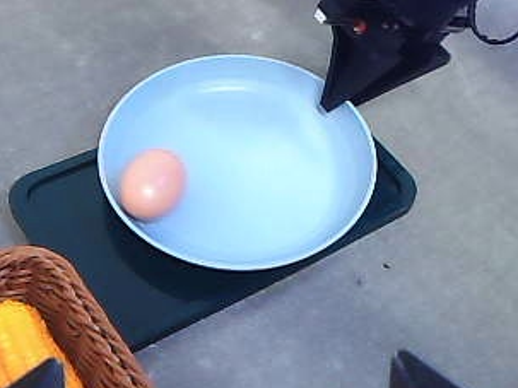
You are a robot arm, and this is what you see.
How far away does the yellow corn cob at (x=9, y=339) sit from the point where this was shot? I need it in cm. 42.7
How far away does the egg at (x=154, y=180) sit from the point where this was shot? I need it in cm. 53.6
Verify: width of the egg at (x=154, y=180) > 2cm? yes
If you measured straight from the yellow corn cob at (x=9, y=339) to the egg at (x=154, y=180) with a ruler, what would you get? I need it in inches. 6.1
